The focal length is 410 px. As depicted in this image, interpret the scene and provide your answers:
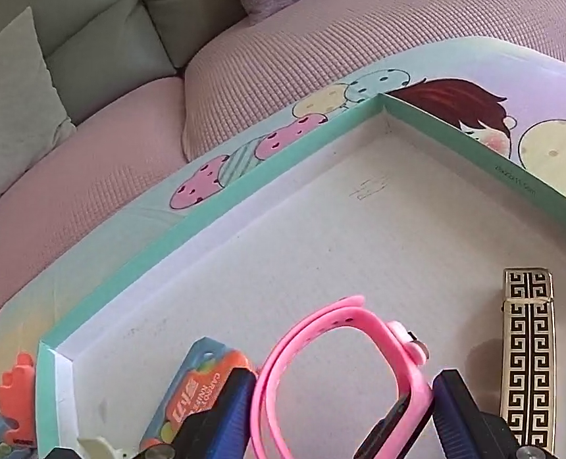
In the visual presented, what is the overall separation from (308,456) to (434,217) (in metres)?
0.13

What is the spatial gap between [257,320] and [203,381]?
0.158 ft

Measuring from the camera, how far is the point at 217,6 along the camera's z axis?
78.5 cm

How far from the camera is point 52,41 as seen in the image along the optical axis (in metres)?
0.80

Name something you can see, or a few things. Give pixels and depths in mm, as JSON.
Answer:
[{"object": "blue-orange toy", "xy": [195, 392], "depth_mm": 165}, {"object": "pink watch", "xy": [340, 419], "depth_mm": 150}, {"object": "gold patterned bar", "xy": [529, 353], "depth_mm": 118}, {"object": "teal-rimmed white tray", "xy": [551, 195], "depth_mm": 146}]

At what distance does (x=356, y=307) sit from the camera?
12.0cm

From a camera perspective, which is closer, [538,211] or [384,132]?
[538,211]

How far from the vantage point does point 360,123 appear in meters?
0.25

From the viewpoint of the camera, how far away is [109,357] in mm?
240

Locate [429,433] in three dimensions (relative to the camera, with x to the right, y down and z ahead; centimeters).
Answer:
(5.3, 7.6, 13.0)

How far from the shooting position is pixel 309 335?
118mm

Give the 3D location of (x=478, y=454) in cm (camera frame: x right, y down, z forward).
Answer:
(4.0, 4.7, 6.7)

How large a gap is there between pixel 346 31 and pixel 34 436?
52.0 centimetres

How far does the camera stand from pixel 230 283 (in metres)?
0.23

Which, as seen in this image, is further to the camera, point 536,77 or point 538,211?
point 536,77

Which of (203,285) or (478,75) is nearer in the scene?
(203,285)

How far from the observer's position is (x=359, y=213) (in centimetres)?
22.4

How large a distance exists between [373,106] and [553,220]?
137 mm
